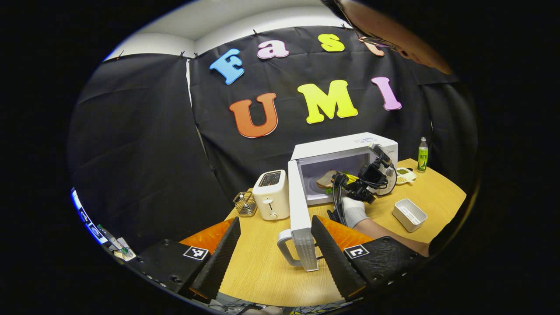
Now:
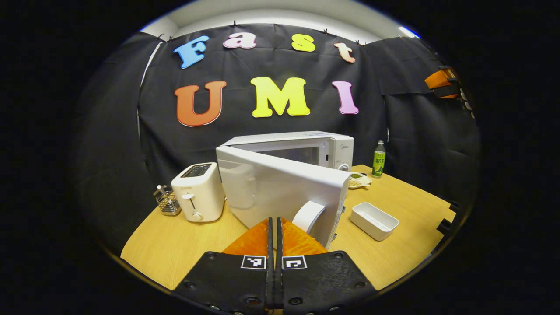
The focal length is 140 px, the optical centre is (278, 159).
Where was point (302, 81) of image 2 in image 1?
[345, 83]
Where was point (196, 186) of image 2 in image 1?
[274, 193]
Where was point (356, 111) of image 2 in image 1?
[399, 106]
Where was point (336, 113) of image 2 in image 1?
[381, 110]
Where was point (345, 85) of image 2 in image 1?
[383, 80]
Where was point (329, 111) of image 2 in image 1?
[374, 109]
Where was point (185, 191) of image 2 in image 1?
[265, 198]
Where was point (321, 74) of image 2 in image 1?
[359, 72]
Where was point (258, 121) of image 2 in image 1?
[313, 126]
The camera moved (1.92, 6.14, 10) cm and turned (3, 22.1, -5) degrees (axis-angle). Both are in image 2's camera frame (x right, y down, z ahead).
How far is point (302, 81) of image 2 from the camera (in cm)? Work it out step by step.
Same point in image 1: (345, 83)
Lens distortion: too large to triangulate
Depth: about 72.1 cm
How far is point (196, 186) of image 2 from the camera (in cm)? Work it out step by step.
Same point in image 1: (274, 193)
Lens distortion: too large to triangulate
Depth: about 29.3 cm
